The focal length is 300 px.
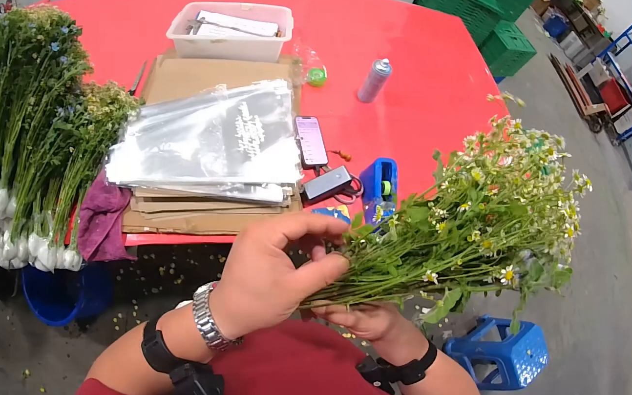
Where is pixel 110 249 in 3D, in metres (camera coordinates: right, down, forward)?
(-0.550, 0.142, 0.659)

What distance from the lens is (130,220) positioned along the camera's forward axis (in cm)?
67.5

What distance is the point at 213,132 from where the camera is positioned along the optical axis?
72.9 centimetres

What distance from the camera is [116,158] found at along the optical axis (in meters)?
0.655

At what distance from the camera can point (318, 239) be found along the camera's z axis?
292 mm

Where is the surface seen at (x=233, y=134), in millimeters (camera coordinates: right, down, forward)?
(-213, -158, 735)

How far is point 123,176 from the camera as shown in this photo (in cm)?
65.5

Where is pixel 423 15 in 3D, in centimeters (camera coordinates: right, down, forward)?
(58.9, -102.9, 139.4)

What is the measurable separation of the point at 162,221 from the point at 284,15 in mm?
825

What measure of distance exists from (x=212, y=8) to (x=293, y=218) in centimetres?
102.5

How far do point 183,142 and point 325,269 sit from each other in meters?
0.584

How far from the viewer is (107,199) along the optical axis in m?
0.650

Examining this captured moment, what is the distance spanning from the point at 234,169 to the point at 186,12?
628 mm

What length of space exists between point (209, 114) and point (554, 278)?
0.765 meters

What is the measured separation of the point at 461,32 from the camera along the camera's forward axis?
1.387 metres

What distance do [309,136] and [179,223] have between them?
44.2 centimetres

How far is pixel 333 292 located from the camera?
0.297 meters

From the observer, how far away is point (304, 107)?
1.005 m
